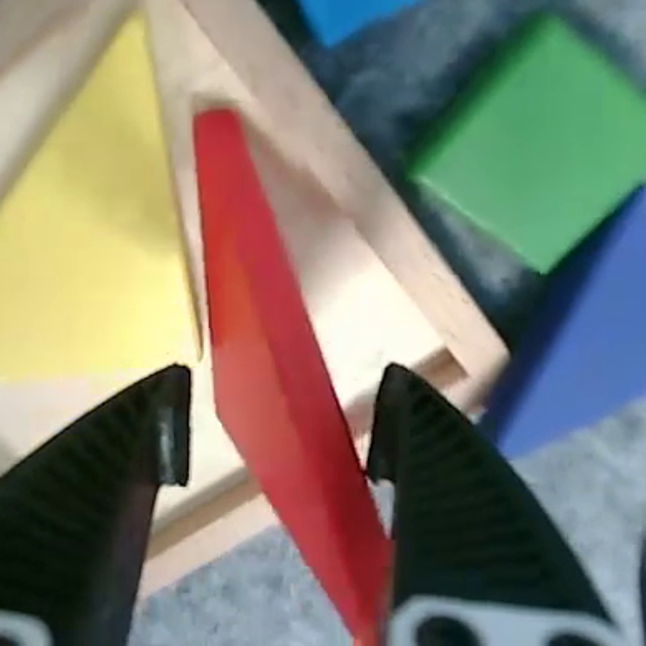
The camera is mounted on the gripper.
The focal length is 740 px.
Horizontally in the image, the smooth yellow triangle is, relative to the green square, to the left.
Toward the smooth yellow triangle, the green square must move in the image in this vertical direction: down.
